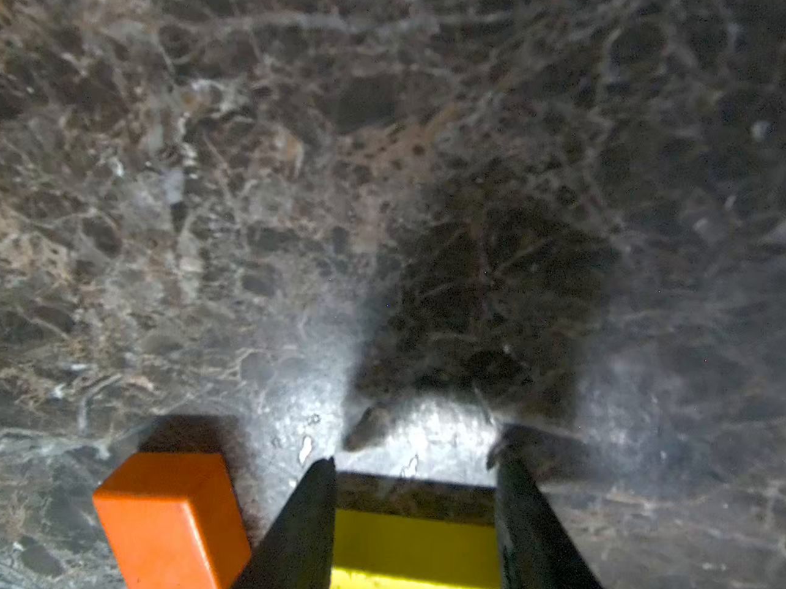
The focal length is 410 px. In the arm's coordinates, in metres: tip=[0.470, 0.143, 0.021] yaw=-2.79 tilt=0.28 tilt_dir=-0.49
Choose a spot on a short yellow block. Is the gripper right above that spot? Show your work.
Short yellow block: at (415, 555)
Where the gripper would land: (415, 462)
Gap right in the picture ≈ 0.002 m
Gap up in the picture ≈ -0.017 m
Picture right, in the arm's axes = (cos(yaw), sin(yaw)) = (cos(-2.79), sin(-2.79)) = (-0.939, -0.344)
Picture up, in the arm's axes = (-sin(yaw), cos(yaw)) = (0.344, -0.939)
Move = gap right × picture right + gap up × picture up = 0.002 × (-0.939, -0.344) + (-0.017) × (0.344, -0.939) = (-0.008, 0.015) m
Target = tip + move = (0.470, 0.143) + (-0.008, 0.015) = (0.462, 0.158) m
Length of the move = √((-0.008)² + 0.015²) = 0.017 m
Lined up (within 0.02 m)? 0.017 < 0.02, so yes
